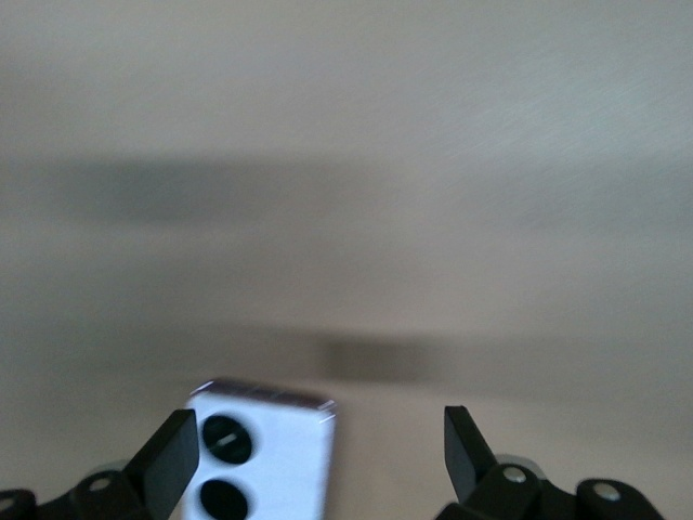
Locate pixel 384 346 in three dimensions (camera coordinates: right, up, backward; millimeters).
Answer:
(19, -44, -219)

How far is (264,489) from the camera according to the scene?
22.1 centimetres

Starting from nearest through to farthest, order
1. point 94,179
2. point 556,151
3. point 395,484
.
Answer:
point 556,151 → point 94,179 → point 395,484

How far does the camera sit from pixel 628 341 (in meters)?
0.208

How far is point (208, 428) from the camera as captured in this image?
212 millimetres

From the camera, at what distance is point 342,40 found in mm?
186

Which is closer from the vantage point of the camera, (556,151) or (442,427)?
(556,151)

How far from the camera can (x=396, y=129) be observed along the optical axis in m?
0.193

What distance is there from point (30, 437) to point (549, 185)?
321 mm

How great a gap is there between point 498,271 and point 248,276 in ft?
0.411

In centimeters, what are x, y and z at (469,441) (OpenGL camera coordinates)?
(3.5, -5.3, -12.2)

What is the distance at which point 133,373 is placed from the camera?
234mm

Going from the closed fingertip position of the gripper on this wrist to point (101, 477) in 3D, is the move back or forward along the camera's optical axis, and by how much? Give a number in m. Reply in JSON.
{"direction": "back", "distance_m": 0.060}

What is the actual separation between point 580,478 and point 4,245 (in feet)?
1.101

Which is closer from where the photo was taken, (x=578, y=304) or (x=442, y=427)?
(x=578, y=304)

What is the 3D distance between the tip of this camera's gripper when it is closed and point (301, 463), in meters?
0.069

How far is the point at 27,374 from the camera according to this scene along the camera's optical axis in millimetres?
240

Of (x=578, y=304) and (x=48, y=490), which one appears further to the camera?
(x=48, y=490)

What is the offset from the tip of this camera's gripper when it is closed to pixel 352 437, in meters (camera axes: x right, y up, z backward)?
(0.013, -0.038, -0.070)

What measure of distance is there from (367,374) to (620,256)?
13.7cm

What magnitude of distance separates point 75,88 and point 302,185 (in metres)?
0.119

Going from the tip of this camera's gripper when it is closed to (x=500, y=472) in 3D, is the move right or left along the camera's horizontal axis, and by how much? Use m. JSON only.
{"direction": "right", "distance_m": 0.049}

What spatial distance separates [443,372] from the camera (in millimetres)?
219

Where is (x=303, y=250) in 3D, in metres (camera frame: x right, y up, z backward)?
(-0.023, 0.005, -0.210)

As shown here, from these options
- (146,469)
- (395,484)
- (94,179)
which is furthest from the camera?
(395,484)

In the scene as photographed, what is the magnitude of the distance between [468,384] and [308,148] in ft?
0.476

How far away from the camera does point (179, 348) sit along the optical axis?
22.8 centimetres
